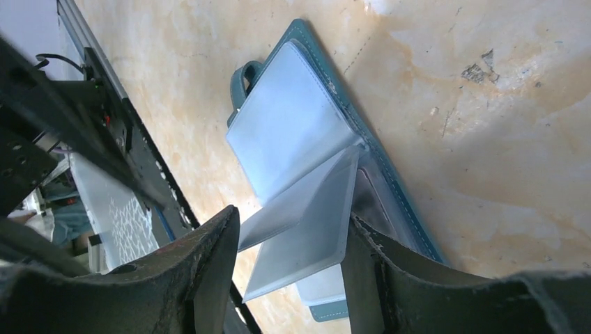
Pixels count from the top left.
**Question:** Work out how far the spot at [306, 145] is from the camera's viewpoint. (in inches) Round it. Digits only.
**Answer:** 7

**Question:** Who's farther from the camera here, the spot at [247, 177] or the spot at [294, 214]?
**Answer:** spot at [247, 177]

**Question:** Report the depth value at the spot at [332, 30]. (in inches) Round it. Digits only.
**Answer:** 6

